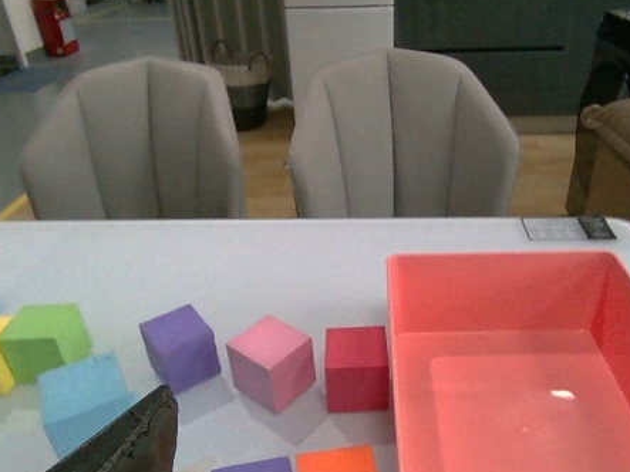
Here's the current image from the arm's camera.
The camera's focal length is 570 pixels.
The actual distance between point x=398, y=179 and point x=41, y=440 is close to 827 millimetres.
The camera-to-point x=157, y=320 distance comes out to 607 millimetres.
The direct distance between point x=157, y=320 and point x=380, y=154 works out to 680 millimetres.
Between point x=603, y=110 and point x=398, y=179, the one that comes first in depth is point x=398, y=179.
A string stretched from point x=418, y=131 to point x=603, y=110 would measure 805 millimetres.
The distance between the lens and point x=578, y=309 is 613 millimetres.
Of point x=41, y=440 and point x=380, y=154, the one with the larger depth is point x=380, y=154.
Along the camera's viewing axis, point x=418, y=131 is 1138 millimetres out.
